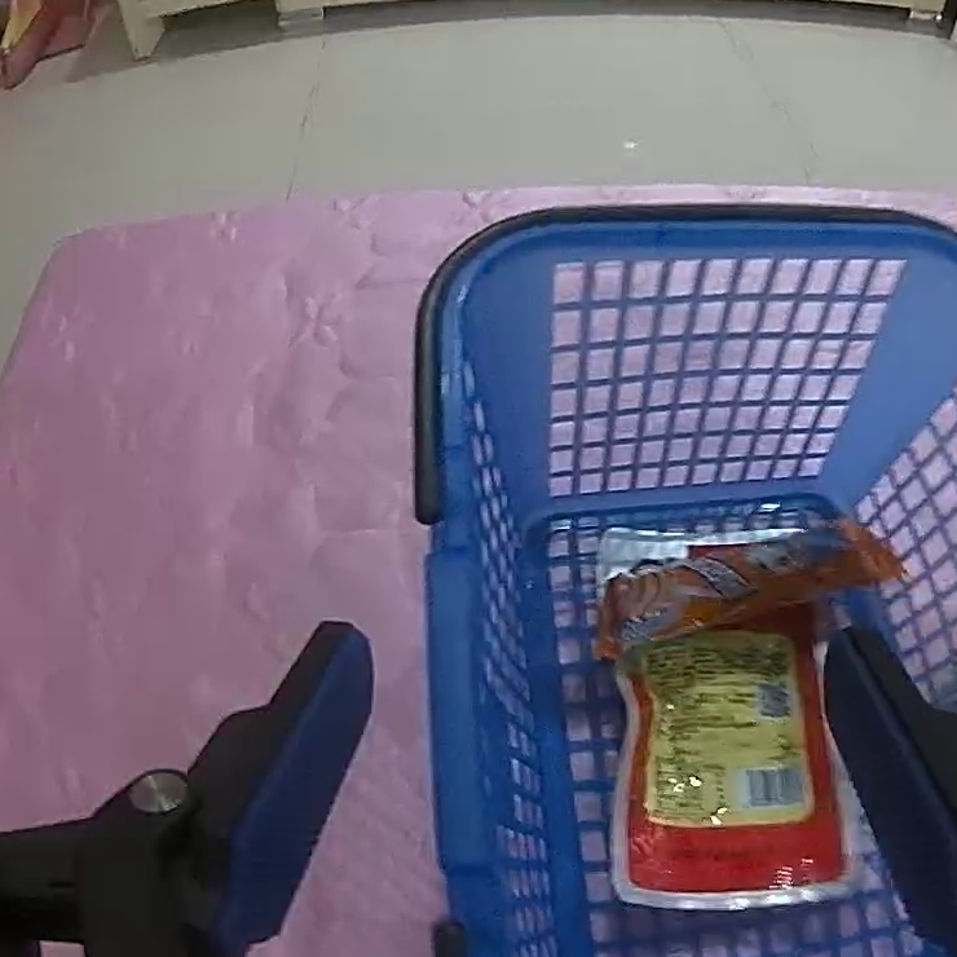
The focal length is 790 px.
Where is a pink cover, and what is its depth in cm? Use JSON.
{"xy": [189, 480], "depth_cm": 30.1}
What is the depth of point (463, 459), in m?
0.17
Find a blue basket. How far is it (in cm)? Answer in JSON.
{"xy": [656, 369], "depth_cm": 26.1}
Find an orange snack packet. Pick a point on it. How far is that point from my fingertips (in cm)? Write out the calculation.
Where the fingertips would meet: pixel (591, 630), depth ≈ 13.1 cm
Orange snack packet: pixel (720, 585), depth ≈ 25.6 cm
Forward = object depth - fingertip depth = 25.6 - 13.1 = 12.5 cm
Right of the fingertips ≈ 4.3 cm
Down from the fingertips ≈ 1.9 cm
Total distance = √(forward² + right² + down²) = √(12.5² + 4.3² + 1.9²) = 13.4 cm
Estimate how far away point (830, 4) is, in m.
1.51
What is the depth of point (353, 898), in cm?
21.8
